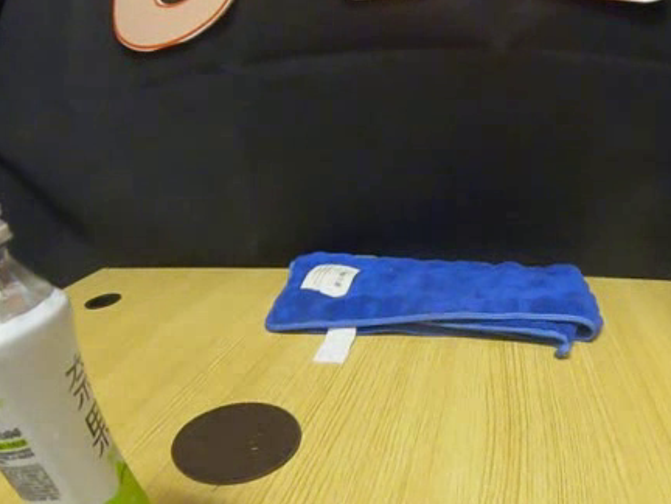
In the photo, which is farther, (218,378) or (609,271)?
(609,271)

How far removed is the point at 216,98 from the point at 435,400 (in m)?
0.539

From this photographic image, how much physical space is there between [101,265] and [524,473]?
0.843 metres

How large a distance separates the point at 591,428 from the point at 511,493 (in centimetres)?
9.5

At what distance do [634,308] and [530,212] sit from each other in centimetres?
18.5

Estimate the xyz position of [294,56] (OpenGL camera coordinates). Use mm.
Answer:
(-66, 284, -600)

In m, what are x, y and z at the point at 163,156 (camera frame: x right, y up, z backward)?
(-0.270, 0.171, -0.730)

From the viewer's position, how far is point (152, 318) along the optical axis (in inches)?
24.53

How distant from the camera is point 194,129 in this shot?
0.693 m

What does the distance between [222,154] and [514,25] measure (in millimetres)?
428

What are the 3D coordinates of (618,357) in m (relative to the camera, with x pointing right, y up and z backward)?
(0.256, -0.104, -0.389)

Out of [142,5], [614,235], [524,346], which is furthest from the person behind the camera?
[142,5]

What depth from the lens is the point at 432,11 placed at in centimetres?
52.2

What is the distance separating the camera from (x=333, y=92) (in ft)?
1.981

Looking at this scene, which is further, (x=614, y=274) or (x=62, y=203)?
(x=62, y=203)

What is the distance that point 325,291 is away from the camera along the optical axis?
0.576 m

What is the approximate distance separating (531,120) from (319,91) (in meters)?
0.264

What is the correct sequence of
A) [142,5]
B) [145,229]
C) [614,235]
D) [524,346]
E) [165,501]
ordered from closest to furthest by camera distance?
[165,501] → [524,346] → [614,235] → [142,5] → [145,229]

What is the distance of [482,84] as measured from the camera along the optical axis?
0.539m

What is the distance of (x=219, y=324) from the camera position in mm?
578

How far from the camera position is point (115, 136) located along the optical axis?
74.8cm

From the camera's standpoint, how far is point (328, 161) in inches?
25.40

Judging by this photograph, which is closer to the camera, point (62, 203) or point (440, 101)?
point (440, 101)
